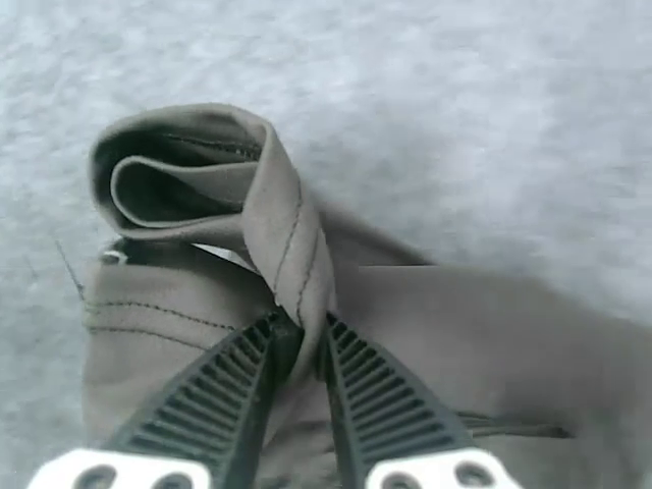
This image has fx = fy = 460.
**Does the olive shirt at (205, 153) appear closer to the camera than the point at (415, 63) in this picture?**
yes

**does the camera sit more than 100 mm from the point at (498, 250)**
yes

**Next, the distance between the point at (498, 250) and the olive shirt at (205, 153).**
148 mm

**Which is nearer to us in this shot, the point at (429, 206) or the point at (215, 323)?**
the point at (215, 323)

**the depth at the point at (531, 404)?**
200 mm

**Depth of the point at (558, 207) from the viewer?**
228 mm

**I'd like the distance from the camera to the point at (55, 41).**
229 mm

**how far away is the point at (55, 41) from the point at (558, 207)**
264 mm

